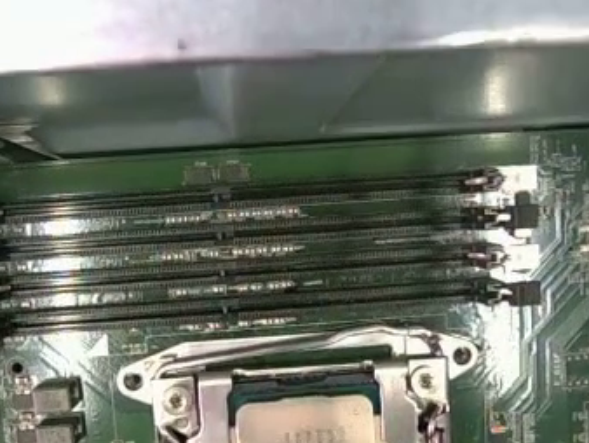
[request] I want to know how far pixel 39,415 is from the camera. A rough figure will do. Reply in plain English.
[reply] Its depth is about 19 centimetres.
[request] Looking at this photo, what's the depth of pixel 302,271? A rough figure will do. Reply in plain English.
[reply] 19 centimetres or so.
[request] Please report the distance between the lens and pixel 4,133. A rough figure will do. Reply in plain English.
[reply] Estimated at 17 centimetres.
